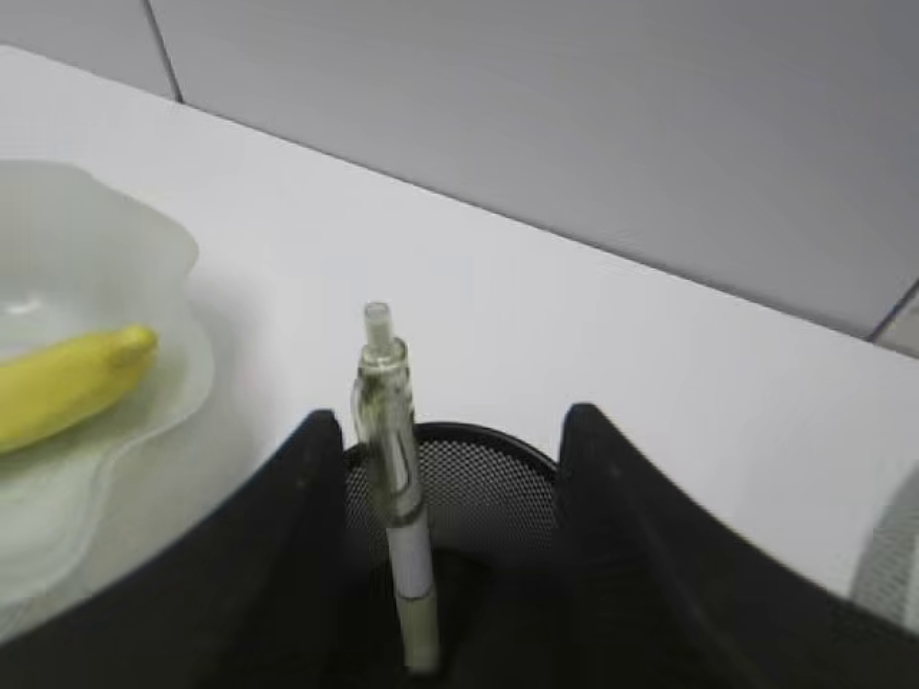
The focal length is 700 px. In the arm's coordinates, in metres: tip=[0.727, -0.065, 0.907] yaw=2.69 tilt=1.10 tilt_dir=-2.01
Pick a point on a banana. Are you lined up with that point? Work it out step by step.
Banana: pixel (55, 386)
Going straight down, the gripper lands at: (463, 655)
Error right in the image ≈ -0.138 m
Error up in the image ≈ 0.082 m
Image right, in the arm's axes = (cos(yaw), sin(yaw)) = (cos(2.69), sin(2.69)) = (-0.900, 0.436)
Image up, in the arm's axes = (-sin(yaw), cos(yaw)) = (-0.436, -0.900)
Move = error right · image right + error up · image up = -0.138 · (-0.900, 0.436) + 0.082 · (-0.436, -0.900) = (0.088, -0.134) m
New position = tip + move = (0.727, -0.065) + (0.088, -0.134) = (0.815, -0.199) m
Length of the move = √(0.088² + (-0.134)²) = 0.160 m
Lined up (within 0.02 m)? 0.160 ≥ 0.02, so no
